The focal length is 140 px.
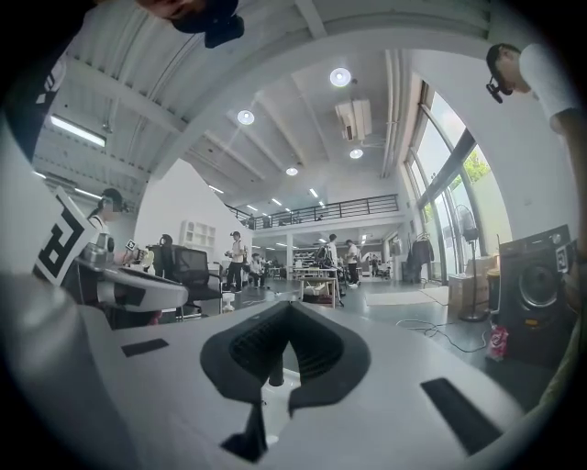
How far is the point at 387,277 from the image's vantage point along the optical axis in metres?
5.307

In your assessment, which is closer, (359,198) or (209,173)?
(359,198)

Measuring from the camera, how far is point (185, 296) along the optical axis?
13.0cm

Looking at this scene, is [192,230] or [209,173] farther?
[209,173]

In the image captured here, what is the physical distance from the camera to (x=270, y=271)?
7.031 m

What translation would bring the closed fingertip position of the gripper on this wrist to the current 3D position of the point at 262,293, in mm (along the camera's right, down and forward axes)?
(-793, 1561, 3456)

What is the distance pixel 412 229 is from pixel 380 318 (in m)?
3.787

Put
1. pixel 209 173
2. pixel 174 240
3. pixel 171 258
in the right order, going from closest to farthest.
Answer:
pixel 171 258
pixel 174 240
pixel 209 173

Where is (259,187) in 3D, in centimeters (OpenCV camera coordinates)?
(-199.3, -278.1, 800.4)

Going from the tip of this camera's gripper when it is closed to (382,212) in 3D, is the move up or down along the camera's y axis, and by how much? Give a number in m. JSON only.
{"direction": "up", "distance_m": 0.911}

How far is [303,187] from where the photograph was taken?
7.208 meters

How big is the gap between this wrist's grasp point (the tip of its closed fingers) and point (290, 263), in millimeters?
6517

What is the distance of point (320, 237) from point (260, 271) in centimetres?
361.2

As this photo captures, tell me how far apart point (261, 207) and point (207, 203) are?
479.8cm

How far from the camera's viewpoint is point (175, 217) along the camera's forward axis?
296.2cm

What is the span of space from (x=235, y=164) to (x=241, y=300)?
6.465m

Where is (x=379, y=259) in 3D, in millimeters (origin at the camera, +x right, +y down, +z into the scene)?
(3967, 1159, 5679)

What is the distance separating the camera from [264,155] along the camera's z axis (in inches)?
237.17

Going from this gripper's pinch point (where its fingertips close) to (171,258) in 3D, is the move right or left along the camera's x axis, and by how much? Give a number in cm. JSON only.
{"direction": "left", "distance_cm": 160.8}

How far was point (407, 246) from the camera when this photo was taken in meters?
4.212

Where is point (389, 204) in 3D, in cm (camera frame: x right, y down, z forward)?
(394.4, -120.6, 491.1)

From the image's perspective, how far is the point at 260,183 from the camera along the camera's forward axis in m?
7.903

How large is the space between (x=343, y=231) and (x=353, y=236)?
2.011 ft

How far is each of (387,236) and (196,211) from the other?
7490 mm

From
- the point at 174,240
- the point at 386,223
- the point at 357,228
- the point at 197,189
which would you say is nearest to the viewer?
the point at 174,240

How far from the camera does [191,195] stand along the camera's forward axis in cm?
341.3
